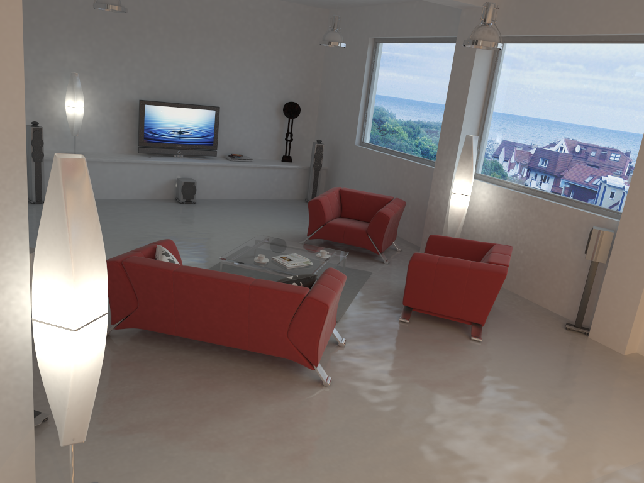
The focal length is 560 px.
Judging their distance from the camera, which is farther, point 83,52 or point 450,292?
point 83,52

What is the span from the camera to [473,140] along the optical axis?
6.84 m

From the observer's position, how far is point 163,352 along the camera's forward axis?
14.5 feet

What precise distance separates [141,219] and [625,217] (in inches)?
241

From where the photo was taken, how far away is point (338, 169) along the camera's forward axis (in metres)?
10.4

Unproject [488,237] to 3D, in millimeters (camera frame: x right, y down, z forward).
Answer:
(2145, -53, 7166)

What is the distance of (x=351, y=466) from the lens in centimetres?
337

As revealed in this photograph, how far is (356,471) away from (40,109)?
7.82m

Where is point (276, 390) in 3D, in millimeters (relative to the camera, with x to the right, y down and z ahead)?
(-334, 1093, 4081)

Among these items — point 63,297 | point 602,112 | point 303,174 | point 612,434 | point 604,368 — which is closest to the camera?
point 63,297

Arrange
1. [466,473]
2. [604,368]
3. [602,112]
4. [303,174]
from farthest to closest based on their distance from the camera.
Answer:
[303,174] → [602,112] → [604,368] → [466,473]

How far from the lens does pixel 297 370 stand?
441cm

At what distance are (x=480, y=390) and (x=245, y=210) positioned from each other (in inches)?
226

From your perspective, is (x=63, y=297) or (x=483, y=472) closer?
(x=63, y=297)

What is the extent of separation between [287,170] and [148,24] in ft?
11.0

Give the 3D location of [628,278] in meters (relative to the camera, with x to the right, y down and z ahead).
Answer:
(2.95, 0.35, 5.36)

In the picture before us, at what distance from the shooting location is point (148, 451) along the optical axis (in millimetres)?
3280

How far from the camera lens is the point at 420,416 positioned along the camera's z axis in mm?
3977

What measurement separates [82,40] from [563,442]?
8.51m

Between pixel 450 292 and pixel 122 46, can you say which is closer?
pixel 450 292

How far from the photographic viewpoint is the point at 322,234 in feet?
24.8

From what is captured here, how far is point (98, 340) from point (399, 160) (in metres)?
6.79

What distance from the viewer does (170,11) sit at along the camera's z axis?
914 cm
